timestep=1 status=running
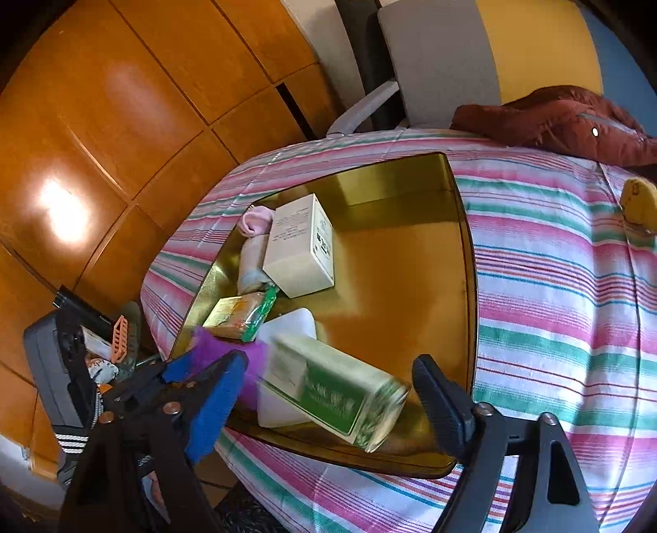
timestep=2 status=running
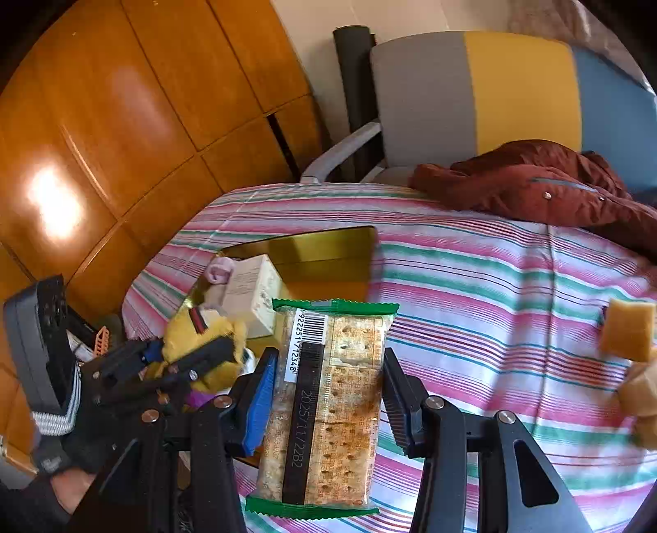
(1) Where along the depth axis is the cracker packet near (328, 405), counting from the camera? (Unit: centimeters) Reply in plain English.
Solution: Looks like 9.7 cm.
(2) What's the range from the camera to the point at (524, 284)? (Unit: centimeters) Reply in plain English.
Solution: Approximately 23.2 cm.
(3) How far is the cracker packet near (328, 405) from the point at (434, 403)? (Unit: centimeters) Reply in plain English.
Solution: That's roughly 4.3 cm.
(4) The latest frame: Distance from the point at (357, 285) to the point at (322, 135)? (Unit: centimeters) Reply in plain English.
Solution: About 126.7 cm.
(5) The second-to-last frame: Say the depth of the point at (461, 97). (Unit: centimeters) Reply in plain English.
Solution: 57.3 cm, roughly.
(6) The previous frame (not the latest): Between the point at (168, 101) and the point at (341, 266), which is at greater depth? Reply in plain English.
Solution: I think the point at (168, 101).
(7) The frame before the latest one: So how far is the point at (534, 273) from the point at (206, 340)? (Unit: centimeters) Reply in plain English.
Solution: approx 28.6 cm
